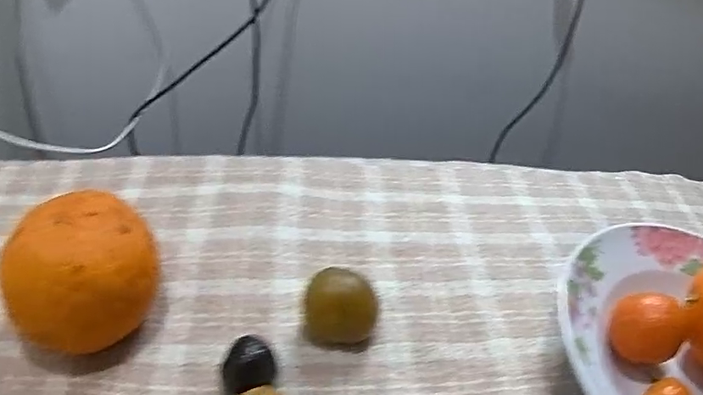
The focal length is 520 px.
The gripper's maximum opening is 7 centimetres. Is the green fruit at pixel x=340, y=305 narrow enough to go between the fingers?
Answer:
Yes
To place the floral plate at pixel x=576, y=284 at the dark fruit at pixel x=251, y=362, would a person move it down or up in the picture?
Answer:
Down
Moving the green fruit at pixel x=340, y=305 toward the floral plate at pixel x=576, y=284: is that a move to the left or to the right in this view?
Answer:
Right
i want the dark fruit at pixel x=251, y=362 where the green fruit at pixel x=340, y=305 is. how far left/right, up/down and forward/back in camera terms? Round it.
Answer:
Right 3 centimetres; up 2 centimetres; forward 2 centimetres
